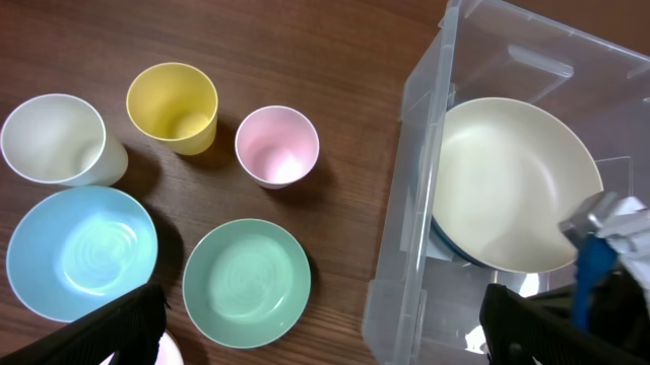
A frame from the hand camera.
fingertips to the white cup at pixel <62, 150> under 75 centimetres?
Yes

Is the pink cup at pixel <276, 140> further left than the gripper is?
Yes

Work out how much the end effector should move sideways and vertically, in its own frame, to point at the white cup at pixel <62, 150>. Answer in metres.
0.258 metres to the left; 0.039 metres down

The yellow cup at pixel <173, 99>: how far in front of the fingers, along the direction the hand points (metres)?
0.276 metres

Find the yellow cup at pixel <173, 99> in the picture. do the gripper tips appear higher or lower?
Lower

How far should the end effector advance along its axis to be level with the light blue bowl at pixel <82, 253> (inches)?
7.5 inches

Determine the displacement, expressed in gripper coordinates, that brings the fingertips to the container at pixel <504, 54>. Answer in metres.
0.205 metres to the right; 0.040 metres up; 0.335 metres forward

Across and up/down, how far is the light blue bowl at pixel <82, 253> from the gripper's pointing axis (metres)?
0.243 metres to the left; 0.135 metres down

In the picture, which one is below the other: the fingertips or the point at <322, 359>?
The point at <322, 359>

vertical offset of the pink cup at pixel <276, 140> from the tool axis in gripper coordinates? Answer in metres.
0.049 metres down

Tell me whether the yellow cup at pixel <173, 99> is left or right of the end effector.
Left

